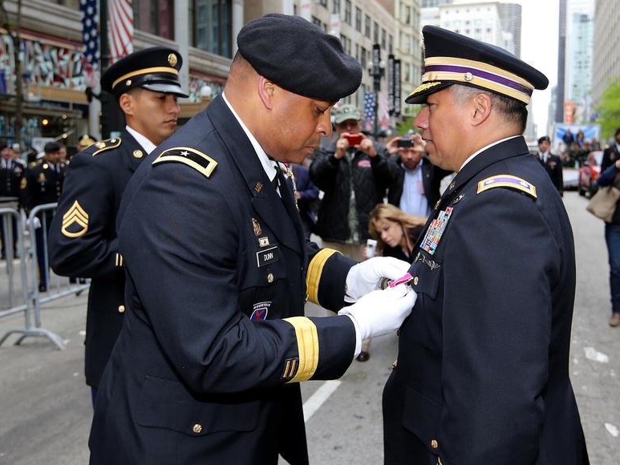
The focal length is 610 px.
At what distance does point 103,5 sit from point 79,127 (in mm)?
11669

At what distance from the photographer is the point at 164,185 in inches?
62.9

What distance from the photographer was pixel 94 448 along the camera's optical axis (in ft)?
6.62

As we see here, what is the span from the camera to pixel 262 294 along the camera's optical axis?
1.80 metres

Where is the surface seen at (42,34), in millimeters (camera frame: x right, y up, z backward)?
(-7824, 5779, -17918)

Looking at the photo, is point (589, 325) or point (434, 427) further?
point (589, 325)

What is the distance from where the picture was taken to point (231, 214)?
1.62m

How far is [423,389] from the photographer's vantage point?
77.4 inches

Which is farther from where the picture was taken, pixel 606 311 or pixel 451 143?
pixel 606 311

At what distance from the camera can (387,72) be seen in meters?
63.6

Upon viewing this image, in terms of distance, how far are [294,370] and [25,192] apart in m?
9.06

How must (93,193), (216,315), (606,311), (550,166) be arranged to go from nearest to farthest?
(216,315) < (93,193) < (606,311) < (550,166)

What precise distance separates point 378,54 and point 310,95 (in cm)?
3423

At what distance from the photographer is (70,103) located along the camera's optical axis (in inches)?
761

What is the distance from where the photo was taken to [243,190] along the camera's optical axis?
5.71 feet

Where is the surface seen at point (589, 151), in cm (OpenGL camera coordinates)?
(1397, 406, -3014)

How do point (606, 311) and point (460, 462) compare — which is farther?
point (606, 311)

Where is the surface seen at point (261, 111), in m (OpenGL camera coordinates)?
(-0.14, 0.36, -1.80)

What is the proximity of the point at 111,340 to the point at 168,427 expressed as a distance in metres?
1.39

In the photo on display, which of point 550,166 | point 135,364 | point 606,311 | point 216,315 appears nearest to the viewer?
point 216,315

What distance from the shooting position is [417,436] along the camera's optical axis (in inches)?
78.5

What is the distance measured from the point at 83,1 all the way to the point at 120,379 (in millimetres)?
10269

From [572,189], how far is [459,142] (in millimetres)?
29262
